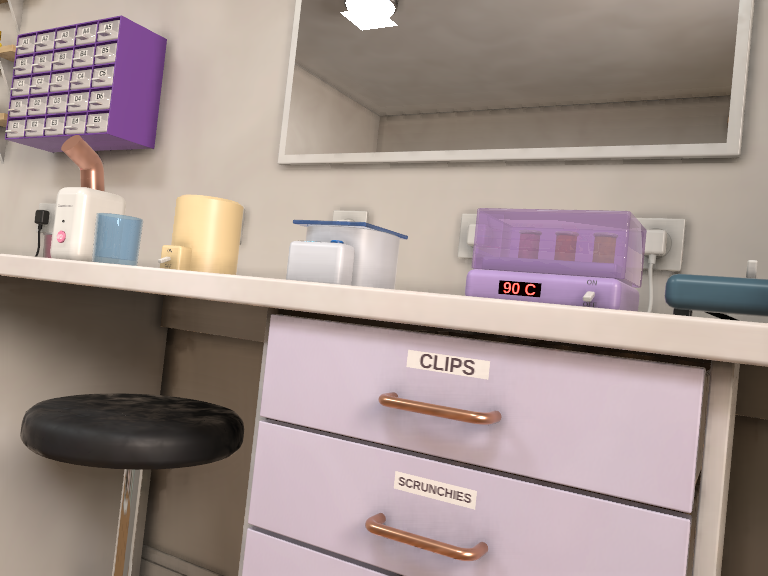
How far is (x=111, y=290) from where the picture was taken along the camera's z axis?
1415 millimetres

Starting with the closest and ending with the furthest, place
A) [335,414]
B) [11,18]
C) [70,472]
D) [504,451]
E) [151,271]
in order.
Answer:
1. [504,451]
2. [335,414]
3. [151,271]
4. [70,472]
5. [11,18]

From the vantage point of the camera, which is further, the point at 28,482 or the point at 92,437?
the point at 28,482

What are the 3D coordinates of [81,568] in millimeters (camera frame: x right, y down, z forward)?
(-652, 604, 1405)

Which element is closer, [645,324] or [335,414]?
[645,324]

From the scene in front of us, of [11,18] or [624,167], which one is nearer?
[624,167]

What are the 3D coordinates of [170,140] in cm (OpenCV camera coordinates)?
(-53.4, -36.9, 162.9)

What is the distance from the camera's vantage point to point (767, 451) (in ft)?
3.16

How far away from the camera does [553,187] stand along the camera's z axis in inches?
45.26

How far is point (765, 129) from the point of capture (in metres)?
1.00

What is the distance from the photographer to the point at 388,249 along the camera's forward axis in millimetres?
920

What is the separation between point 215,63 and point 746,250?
1221mm

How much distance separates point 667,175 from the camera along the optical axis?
1.06 metres

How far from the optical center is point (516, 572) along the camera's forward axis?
0.54 m

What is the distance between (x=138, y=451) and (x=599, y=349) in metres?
0.71

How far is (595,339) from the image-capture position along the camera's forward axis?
1.659 feet

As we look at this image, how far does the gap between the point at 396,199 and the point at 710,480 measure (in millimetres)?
900

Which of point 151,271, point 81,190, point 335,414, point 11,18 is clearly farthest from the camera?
point 11,18

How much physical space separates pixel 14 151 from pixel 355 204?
1231 millimetres

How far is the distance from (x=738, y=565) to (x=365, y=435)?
0.70 metres

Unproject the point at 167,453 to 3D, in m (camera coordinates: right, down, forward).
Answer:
(-0.300, 0.229, 0.903)

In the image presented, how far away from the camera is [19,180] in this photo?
1.93 meters

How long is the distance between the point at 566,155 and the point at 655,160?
0.14m
